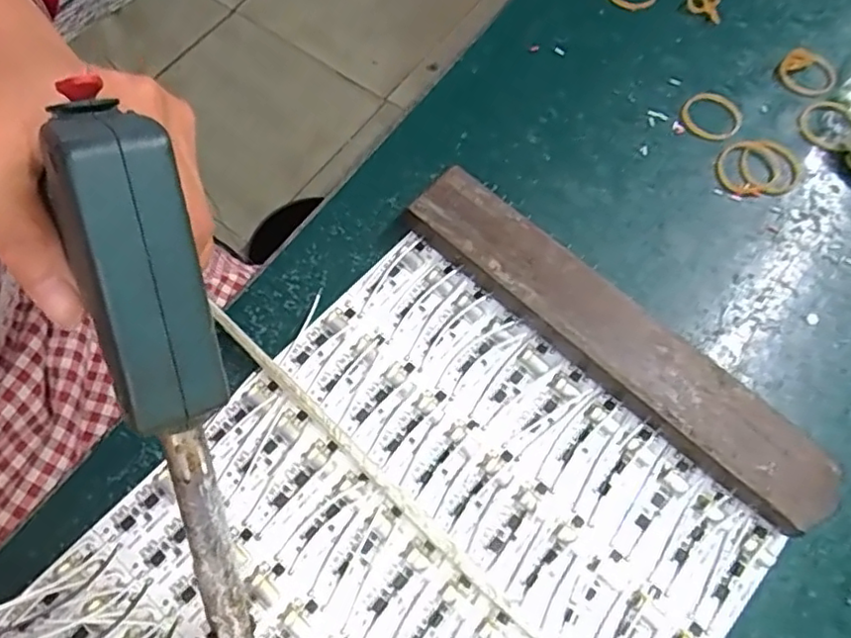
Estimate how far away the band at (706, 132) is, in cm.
31.7
